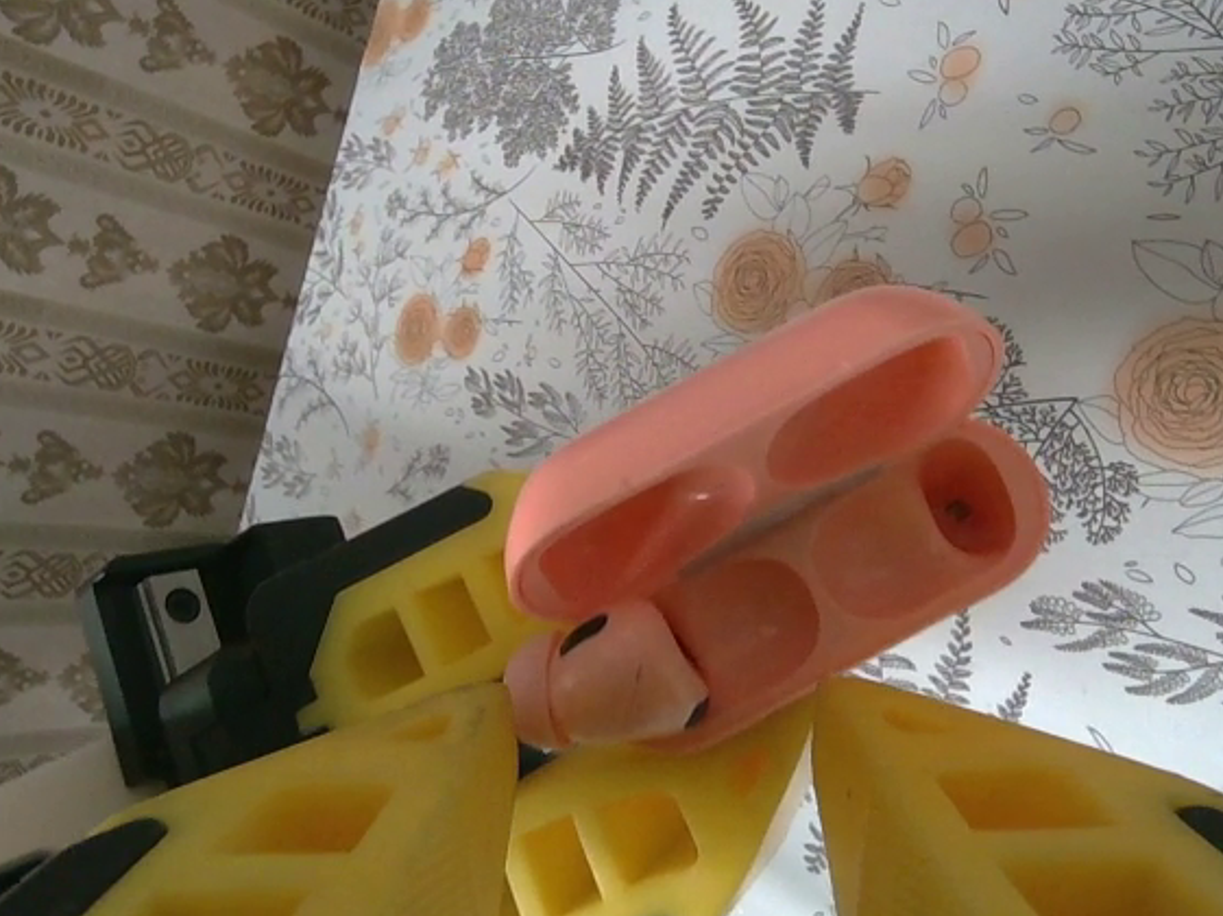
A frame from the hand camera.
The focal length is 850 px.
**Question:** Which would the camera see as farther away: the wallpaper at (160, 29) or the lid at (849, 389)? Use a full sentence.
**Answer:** Of the wallpaper at (160, 29) and the lid at (849, 389), the camera is farther from the wallpaper.

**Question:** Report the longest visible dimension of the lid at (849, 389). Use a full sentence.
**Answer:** The length of the lid at (849, 389) is about 5.6 cm.

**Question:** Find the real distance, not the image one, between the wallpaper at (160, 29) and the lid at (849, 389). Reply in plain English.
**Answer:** Straight-line distance, the wallpaper at (160, 29) to the lid at (849, 389): 59.6 cm.

